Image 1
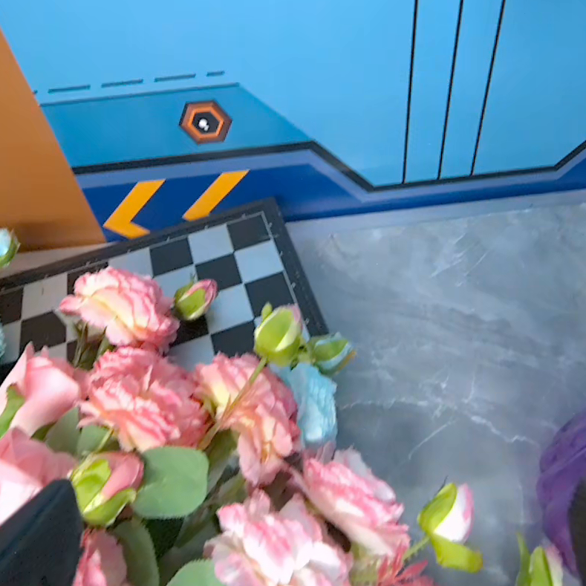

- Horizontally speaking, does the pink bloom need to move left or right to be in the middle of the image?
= right
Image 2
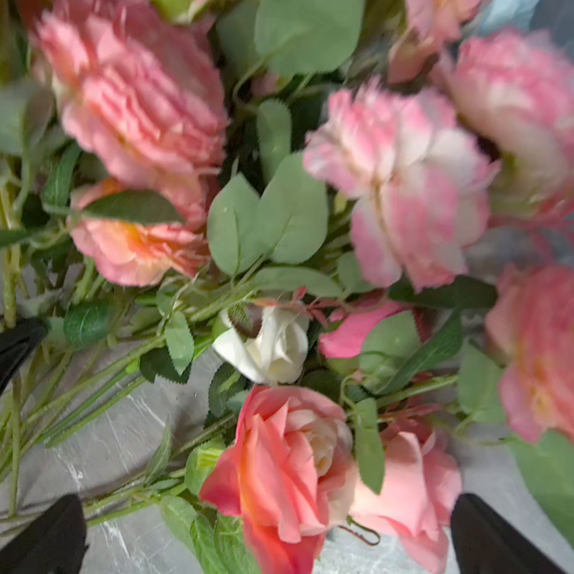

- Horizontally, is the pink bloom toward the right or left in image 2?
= right
